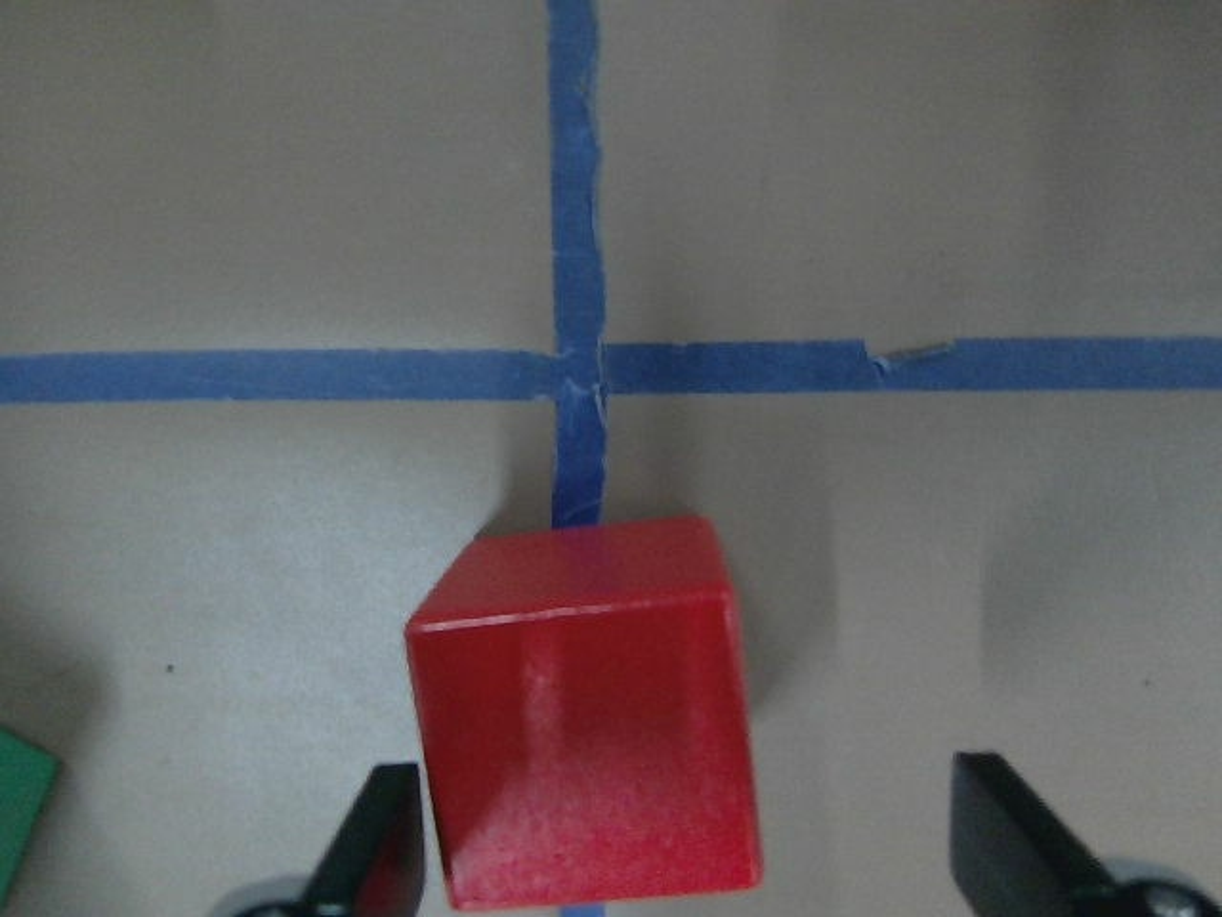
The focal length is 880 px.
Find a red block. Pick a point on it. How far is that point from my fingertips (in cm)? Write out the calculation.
Where the fingertips would meet: at (681, 784), depth ≈ 16.0 cm
Red block: at (575, 654), depth ≈ 12.9 cm
Ahead = object depth - fingertip depth = 12.9 - 16.0 = -3.1 cm
Right of the fingertips ≈ -1.8 cm
Down from the fingertips ≈ -3.1 cm
Total distance = √(ahead² + right² + down²) = √((-3.1)² + (-1.8)² + (-3.1)²) = 4.7 cm
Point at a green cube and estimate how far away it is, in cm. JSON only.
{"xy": [27, 768], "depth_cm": 18.5}
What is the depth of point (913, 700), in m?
0.179
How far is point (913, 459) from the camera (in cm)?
17.1
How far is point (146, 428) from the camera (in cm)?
17.8
